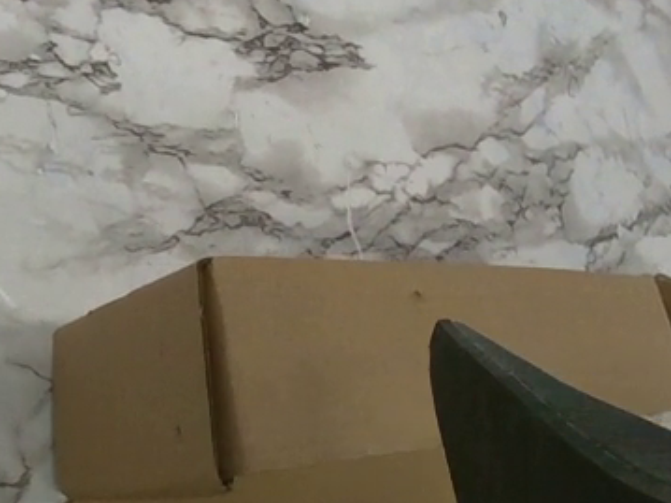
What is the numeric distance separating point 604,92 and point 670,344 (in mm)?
223

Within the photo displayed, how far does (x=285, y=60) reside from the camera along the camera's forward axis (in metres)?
0.322

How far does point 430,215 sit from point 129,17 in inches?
6.19

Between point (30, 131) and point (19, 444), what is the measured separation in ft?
0.319

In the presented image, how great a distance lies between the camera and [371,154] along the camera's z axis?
13.57 inches

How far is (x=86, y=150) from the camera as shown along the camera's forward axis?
260mm

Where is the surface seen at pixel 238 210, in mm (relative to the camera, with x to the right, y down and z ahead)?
(-37, -15, 297)

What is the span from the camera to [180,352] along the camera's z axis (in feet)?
0.605

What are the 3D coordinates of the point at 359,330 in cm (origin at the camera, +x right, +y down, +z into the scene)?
(0.5, 1.9, 20.2)

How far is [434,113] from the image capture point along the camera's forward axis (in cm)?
37.5

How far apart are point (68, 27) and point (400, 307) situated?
0.146 meters

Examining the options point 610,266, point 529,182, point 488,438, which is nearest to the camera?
point 488,438

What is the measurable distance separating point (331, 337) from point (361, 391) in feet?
0.047

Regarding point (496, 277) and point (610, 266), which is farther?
point (610, 266)

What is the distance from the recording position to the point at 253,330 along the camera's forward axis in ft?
0.600

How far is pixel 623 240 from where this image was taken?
0.460 m

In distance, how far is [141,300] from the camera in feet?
0.660

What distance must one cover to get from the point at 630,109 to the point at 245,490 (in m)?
0.328

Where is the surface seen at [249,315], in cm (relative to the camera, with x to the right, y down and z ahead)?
(-2.0, 1.4, 18.3)

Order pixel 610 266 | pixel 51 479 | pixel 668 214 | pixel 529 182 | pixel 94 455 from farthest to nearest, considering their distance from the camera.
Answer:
pixel 668 214 > pixel 610 266 > pixel 529 182 > pixel 51 479 > pixel 94 455

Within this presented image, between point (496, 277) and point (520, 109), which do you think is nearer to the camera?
point (496, 277)

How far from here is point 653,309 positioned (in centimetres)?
28.7

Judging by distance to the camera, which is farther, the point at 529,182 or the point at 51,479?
the point at 529,182
